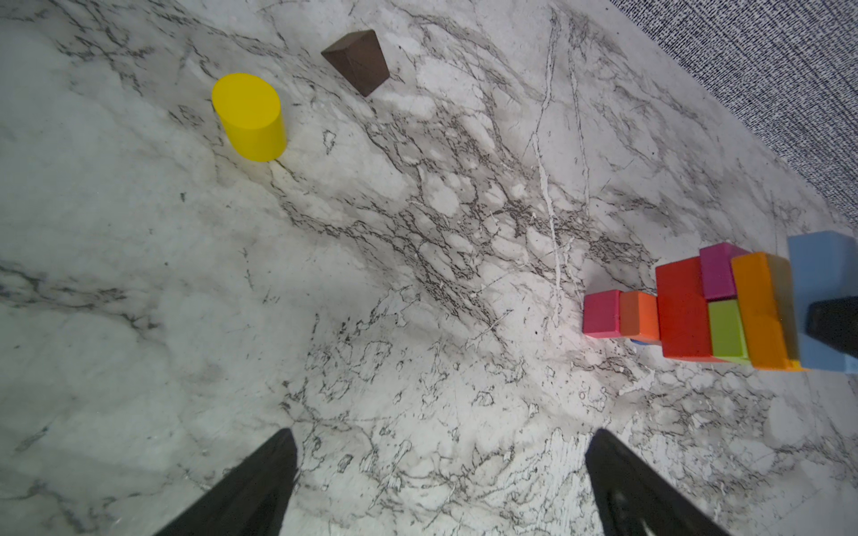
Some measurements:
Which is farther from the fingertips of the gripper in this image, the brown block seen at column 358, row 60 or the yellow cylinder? The brown block
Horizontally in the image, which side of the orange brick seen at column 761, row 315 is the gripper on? Left
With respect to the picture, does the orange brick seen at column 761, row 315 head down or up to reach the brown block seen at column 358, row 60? Up
